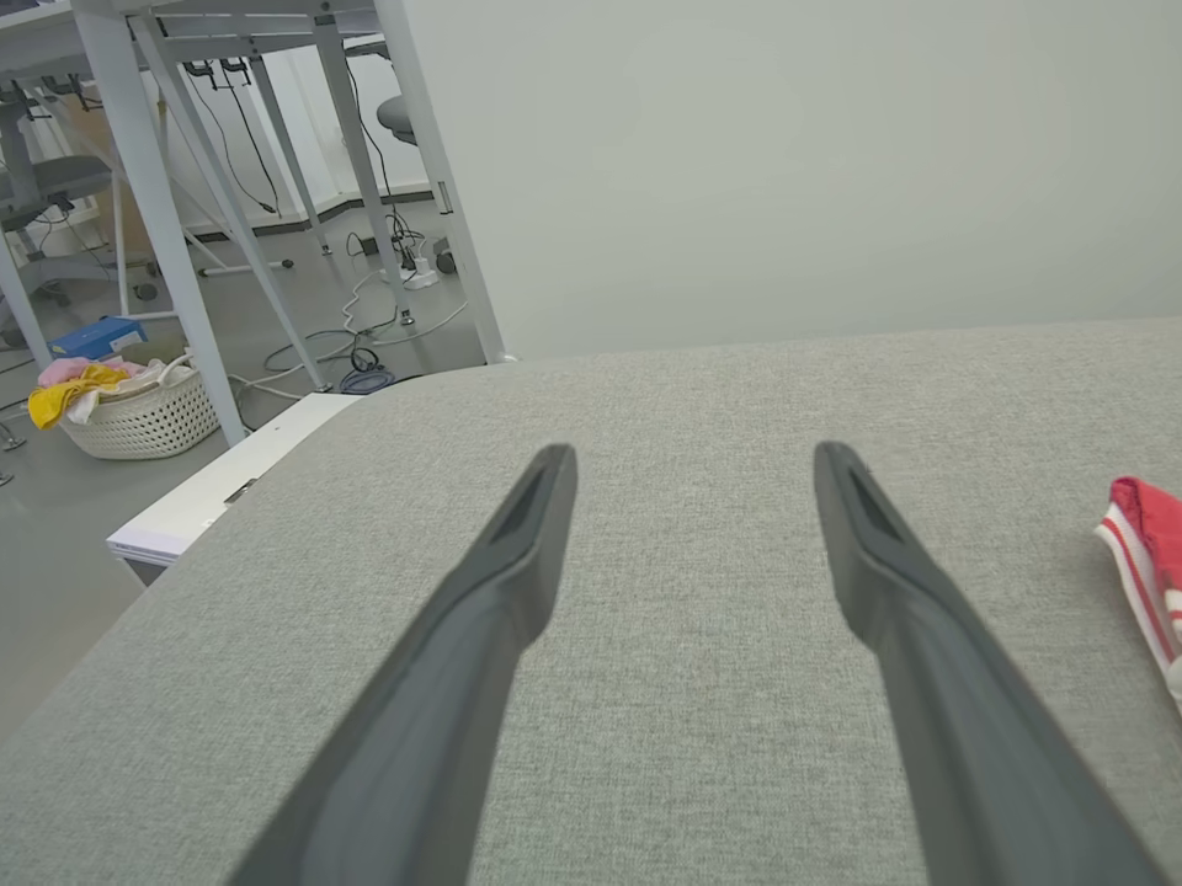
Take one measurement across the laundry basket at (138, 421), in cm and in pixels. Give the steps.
Real size ≈ 13.2 cm
Opposite edges: (129, 394), (151, 458)
Apparent size = √((151 − 129)² + (458 − 394)²) = 68 px
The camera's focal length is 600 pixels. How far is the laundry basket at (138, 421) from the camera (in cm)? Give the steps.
Distance from the camera = focal length × real size / apparent size = 600 × 13.2 / 68 = 116.5 cm
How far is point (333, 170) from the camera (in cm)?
271.9
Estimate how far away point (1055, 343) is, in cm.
39.0
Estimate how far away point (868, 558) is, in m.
0.082
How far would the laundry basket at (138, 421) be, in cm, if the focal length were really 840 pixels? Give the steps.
Distance from the camera = focal length × real size / apparent size = 840 × 13.2 / 68 = 163.1 cm
